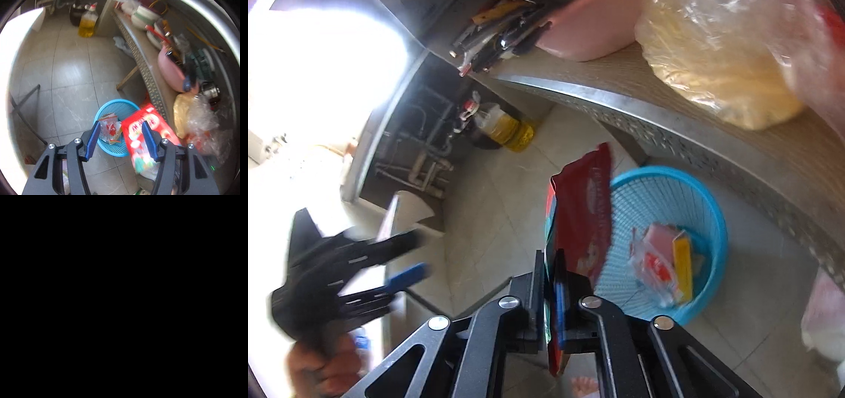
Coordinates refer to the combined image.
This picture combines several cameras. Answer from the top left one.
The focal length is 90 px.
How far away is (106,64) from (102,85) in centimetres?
19.8

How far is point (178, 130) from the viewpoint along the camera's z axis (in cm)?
28.2

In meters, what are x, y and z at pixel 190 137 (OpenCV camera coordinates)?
(0.263, 0.138, 0.245)

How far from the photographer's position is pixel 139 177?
1.662 feet

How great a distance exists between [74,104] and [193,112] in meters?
0.595

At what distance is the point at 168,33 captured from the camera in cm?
17.7

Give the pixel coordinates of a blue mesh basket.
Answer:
(108,108)

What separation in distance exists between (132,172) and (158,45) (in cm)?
81.3

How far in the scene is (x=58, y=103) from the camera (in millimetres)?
458

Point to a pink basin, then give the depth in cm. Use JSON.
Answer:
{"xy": [169, 70], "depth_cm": 29.1}

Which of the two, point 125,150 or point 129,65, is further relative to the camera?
point 129,65

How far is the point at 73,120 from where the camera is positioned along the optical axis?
0.472 m

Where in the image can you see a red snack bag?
(139, 123)

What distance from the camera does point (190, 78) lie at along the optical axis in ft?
0.845

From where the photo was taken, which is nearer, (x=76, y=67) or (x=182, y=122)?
(x=182, y=122)

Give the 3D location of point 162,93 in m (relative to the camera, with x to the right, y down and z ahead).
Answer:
(0.156, -0.028, 0.312)

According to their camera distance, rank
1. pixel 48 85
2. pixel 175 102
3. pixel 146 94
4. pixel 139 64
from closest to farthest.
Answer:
pixel 175 102 < pixel 139 64 < pixel 48 85 < pixel 146 94

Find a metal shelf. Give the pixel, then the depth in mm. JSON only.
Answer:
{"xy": [144, 66], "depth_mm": 349}

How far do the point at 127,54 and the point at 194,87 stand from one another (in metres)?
0.695

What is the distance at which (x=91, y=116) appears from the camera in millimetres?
525

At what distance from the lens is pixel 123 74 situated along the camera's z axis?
0.725 metres
